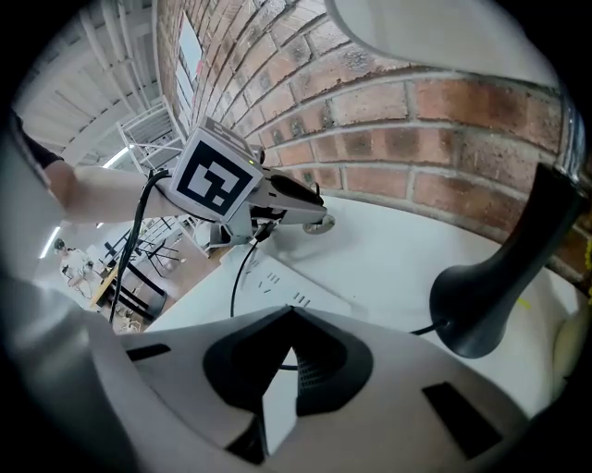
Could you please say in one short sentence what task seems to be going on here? A person appears to be using hand-held grippers to handle things on a white table.
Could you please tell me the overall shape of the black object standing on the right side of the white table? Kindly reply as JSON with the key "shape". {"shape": "a narrow column that flares out to a wide, rounded base"}
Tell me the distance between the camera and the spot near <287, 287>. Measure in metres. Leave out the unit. 0.132
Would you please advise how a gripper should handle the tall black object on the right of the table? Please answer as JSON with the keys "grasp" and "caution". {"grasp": "hold it gently around the narrow part of its stem and keep it upright", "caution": "avoid snagging the cable near its base"}
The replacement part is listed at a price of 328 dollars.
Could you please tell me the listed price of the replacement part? 328 dollars
